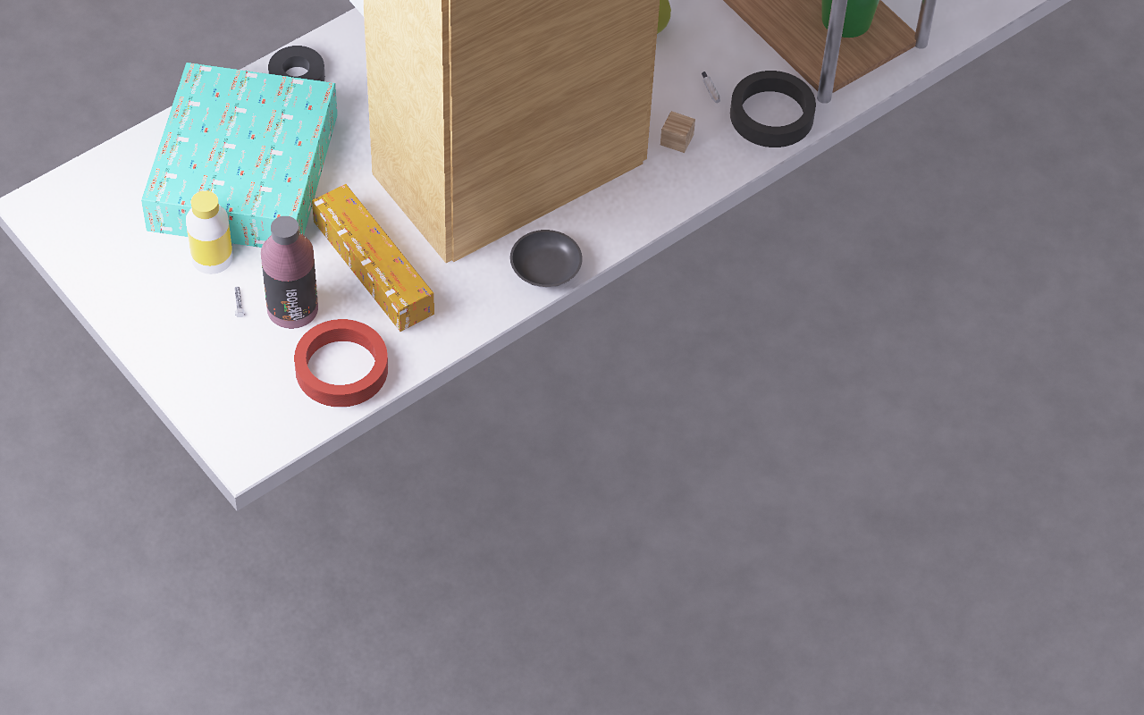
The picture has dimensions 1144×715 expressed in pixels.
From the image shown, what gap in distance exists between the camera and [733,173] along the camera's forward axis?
305.2 centimetres

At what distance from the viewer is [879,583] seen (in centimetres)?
366.7

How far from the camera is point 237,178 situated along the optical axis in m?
2.952

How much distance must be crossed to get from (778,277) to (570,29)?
1262mm

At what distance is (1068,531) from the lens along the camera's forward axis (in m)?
3.726

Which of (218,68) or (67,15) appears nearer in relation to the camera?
(218,68)

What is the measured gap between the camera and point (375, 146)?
298.0 centimetres

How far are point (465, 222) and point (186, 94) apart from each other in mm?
375

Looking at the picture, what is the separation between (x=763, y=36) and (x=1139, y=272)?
1.078 meters

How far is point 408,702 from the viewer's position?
139.23 inches

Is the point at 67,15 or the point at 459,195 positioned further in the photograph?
the point at 67,15

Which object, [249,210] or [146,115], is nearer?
[249,210]

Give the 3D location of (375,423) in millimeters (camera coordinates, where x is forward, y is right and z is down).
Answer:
(2860, -215, 72)

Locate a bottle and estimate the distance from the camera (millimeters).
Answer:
(208, 234), 2887 millimeters

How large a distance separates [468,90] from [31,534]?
4.105ft

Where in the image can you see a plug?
[710,88]

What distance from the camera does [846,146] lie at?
4.134 metres

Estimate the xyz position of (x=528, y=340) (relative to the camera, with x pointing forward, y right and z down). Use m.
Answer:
(3.894, -0.065, -0.025)

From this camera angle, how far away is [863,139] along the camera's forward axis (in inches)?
163.11
